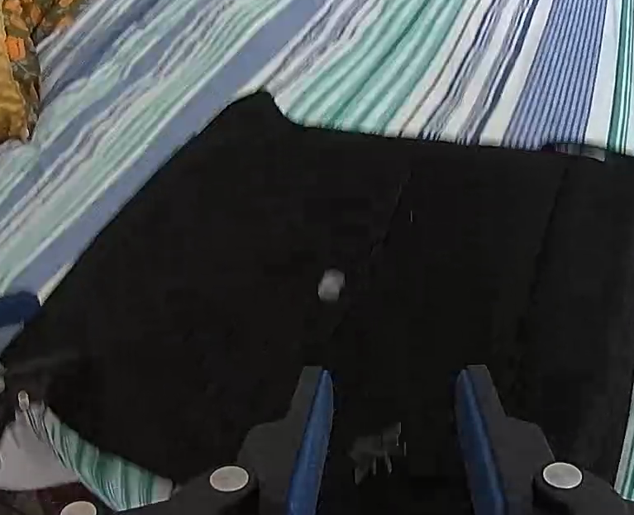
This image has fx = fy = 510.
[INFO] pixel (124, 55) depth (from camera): 66.8 centimeters
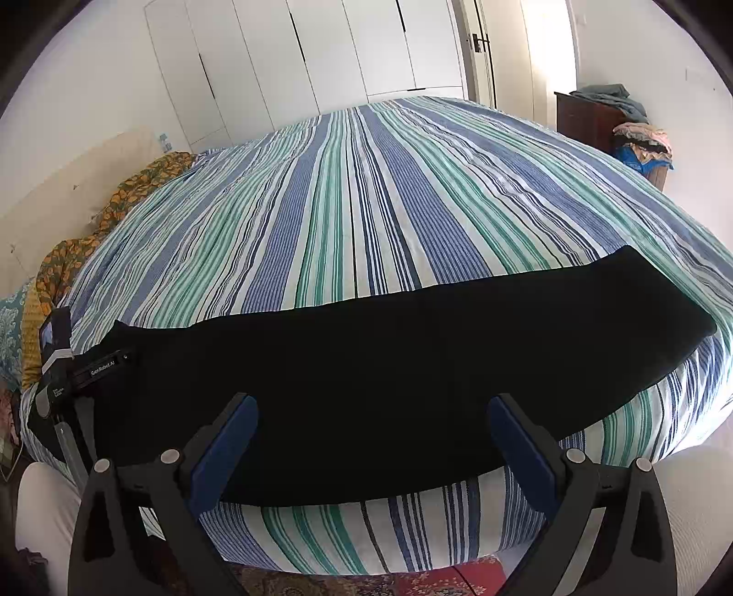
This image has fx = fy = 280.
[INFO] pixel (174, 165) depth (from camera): 108.9 centimeters
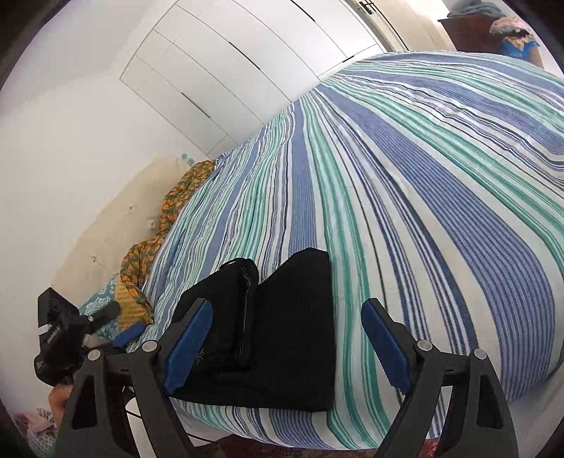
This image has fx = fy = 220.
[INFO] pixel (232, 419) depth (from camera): 18.8 centimeters
